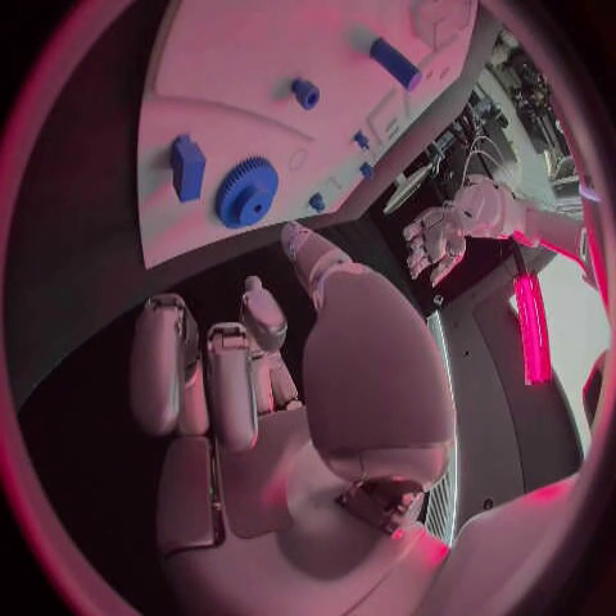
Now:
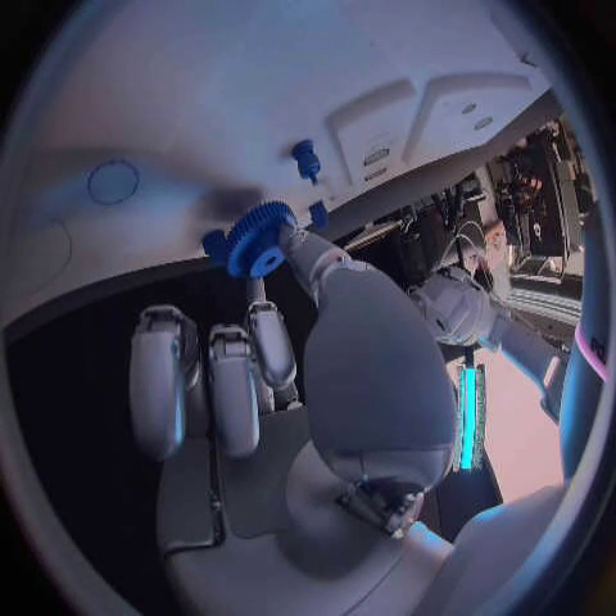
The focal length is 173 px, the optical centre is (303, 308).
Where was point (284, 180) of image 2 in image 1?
[348, 154]
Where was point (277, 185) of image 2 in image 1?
[346, 158]
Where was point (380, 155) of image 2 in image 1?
[392, 122]
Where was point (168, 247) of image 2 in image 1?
[293, 205]
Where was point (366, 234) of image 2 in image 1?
[403, 187]
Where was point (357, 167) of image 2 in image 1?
[382, 134]
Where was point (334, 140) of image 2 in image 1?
[369, 126]
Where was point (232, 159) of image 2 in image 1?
[332, 148]
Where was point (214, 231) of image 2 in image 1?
[315, 193]
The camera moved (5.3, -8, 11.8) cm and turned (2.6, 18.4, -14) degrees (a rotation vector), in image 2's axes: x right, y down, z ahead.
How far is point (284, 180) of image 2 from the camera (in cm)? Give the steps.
Same point in image 1: (348, 154)
Lens distortion: too large to triangulate
Estimated depth ≈ 12.5 cm
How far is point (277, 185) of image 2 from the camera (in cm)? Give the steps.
Same point in image 1: (346, 158)
Lens distortion: too large to triangulate
Estimated depth ≈ 12.8 cm
